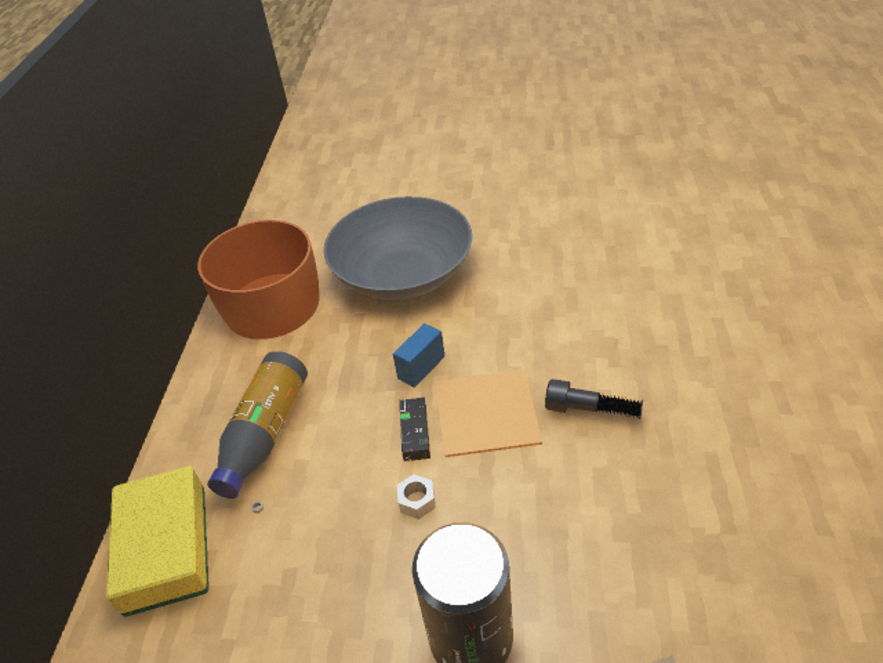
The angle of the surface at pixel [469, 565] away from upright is 90°.
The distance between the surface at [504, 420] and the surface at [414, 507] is 13 cm.
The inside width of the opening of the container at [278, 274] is 12 cm.
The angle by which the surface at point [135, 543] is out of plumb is 90°.
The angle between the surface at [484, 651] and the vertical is 0°.
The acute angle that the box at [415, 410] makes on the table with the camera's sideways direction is 85°.
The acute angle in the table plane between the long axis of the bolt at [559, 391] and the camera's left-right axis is 17°.
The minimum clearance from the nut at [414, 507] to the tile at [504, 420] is 4 cm.
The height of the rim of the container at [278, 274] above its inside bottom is 8 cm.
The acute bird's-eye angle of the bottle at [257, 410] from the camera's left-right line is 76°.
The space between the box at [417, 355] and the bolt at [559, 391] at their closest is 12 cm.
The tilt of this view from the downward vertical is 45°.
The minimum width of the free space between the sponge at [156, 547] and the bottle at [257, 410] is 1 cm.
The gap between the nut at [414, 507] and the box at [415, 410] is 3 cm.
